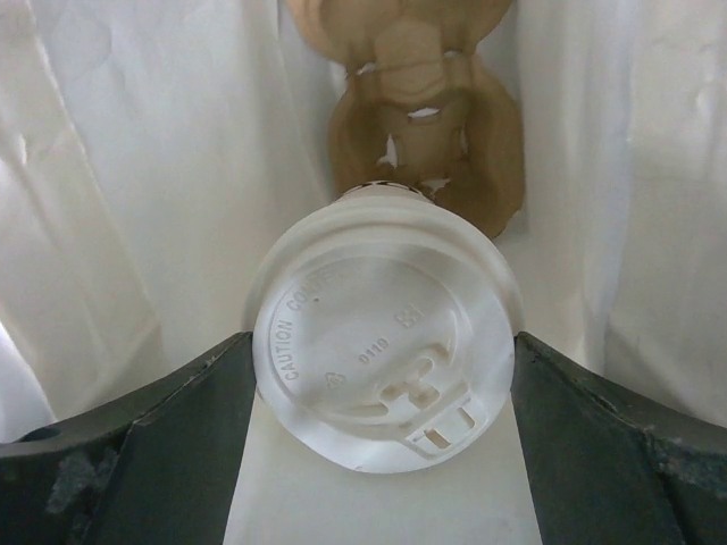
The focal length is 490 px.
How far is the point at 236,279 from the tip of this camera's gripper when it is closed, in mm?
137

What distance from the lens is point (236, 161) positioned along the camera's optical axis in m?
0.25

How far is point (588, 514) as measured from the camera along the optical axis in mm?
86

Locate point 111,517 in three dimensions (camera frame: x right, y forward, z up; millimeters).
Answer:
(-36, 70, -35)

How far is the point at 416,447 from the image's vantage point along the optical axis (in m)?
0.14

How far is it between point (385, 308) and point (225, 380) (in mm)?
44

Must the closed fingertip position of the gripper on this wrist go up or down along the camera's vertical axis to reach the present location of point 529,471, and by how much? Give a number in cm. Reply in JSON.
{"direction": "down", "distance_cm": 3.1}

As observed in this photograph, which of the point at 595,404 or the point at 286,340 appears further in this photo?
the point at 286,340

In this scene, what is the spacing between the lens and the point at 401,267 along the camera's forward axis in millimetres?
127

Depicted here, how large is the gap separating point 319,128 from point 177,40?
0.255 feet

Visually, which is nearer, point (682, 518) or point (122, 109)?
point (682, 518)

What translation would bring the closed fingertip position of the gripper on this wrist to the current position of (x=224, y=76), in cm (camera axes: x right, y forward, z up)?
(-7.2, 8.8, 11.3)

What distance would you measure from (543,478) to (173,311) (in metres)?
0.22

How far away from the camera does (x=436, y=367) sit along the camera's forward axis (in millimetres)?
137

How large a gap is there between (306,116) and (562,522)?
20.1 cm

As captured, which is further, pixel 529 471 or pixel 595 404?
pixel 529 471

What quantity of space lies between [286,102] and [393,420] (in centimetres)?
16.3

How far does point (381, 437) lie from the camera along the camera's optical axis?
14.3 centimetres

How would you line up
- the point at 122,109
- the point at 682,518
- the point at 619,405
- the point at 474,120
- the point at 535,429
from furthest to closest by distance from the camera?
1. the point at 122,109
2. the point at 474,120
3. the point at 535,429
4. the point at 619,405
5. the point at 682,518

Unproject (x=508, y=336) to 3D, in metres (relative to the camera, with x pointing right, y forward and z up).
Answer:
(0.040, 0.132, -0.018)

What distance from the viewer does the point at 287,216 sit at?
10.11 inches

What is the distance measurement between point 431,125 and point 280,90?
74 mm

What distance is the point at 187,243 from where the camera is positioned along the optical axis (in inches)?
10.35

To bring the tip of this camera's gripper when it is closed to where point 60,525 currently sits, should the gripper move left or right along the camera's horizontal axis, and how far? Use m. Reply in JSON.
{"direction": "left", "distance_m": 0.043}

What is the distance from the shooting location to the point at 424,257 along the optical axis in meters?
0.13

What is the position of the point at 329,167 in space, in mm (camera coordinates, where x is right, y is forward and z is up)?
(-16, 245, 52)

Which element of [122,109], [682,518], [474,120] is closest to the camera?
[682,518]
